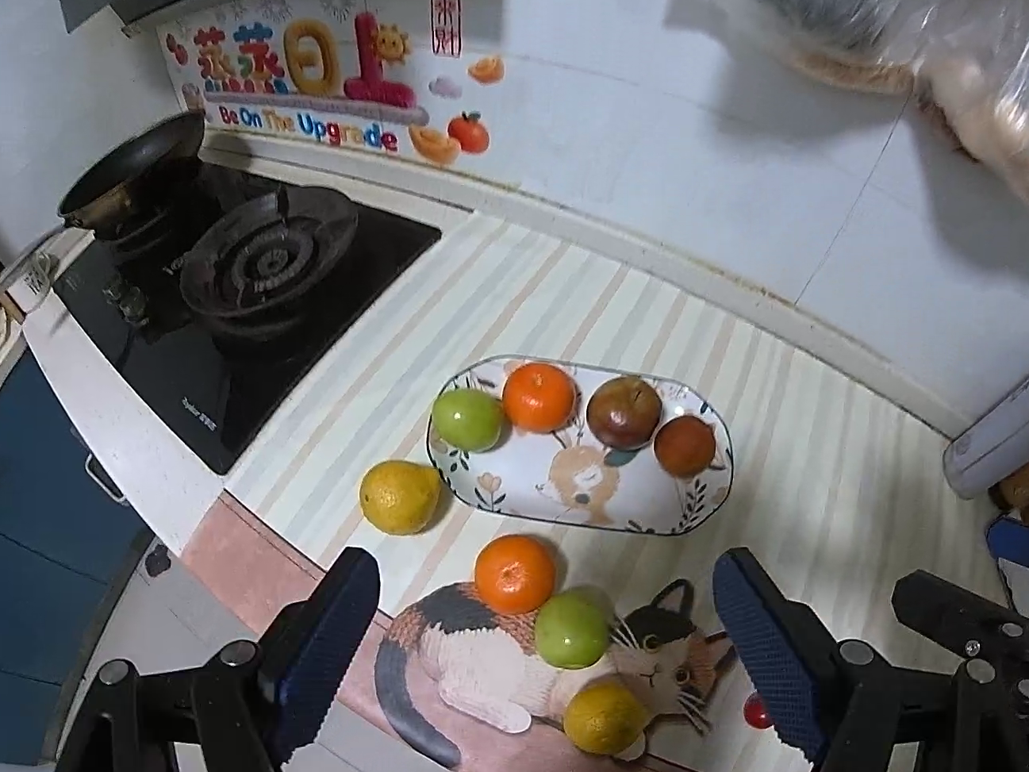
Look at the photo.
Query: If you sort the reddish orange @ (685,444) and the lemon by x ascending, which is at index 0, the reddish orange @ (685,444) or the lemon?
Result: The lemon.
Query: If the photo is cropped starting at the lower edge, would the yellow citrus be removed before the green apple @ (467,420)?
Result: Yes.
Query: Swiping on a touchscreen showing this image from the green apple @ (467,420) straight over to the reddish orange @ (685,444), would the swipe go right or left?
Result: Right.
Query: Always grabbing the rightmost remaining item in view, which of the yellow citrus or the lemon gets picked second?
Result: The lemon.
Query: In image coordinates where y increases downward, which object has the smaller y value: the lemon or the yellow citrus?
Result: The lemon.
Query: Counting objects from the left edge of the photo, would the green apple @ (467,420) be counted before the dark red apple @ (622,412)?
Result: Yes.
